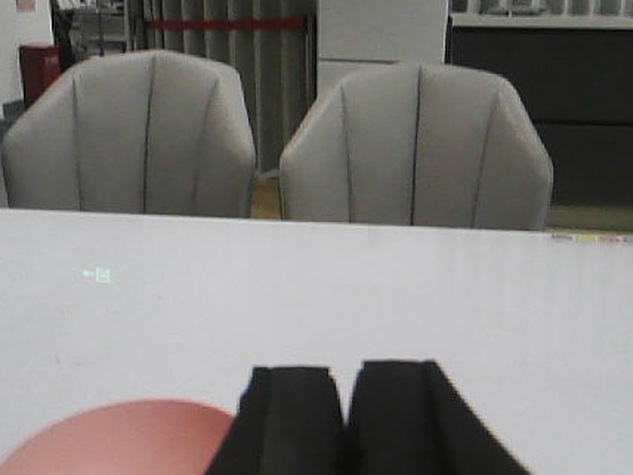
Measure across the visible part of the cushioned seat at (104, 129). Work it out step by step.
True size ≈ 43.9 cm
Edges: (14, 126), (251, 136)
Apparent size = √((251 - 14)² + (136 - 126)²) = 237 px
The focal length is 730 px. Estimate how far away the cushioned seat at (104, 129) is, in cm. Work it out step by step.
Depth = focal length · true size / apparent size = 730 · 43.9 / 237 = 135.2 cm
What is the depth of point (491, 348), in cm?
61.5
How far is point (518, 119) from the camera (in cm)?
126.7
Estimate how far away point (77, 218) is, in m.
0.942
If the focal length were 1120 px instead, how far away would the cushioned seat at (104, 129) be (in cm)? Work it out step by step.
Depth = focal length · true size / apparent size = 1120 · 43.9 / 237 = 207.5 cm
